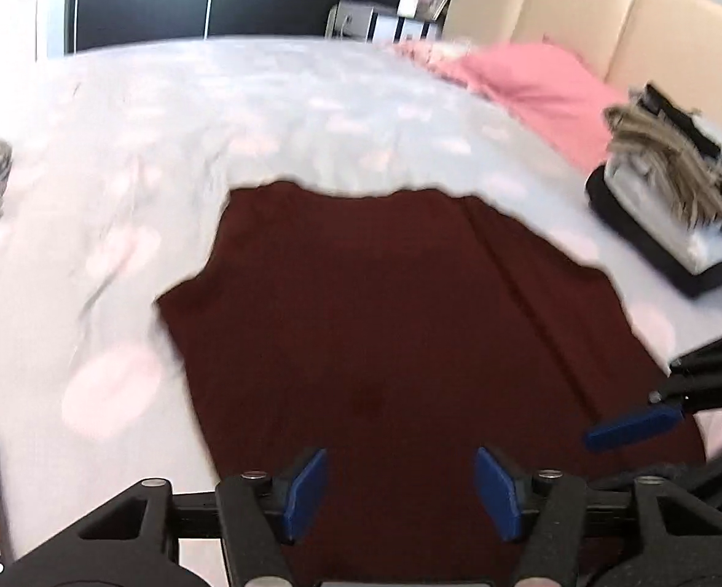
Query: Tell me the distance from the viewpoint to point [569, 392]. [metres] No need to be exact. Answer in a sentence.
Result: From the viewpoint of this photo, point [569, 392] is 0.31 m away.
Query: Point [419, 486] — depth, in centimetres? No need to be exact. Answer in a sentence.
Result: From the lens, point [419, 486] is about 24 cm away.
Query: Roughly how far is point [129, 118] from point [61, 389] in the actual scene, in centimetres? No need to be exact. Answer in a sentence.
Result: The real-world distance between point [129, 118] and point [61, 389] is approximately 55 cm.
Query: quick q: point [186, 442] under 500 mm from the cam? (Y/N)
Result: Y.
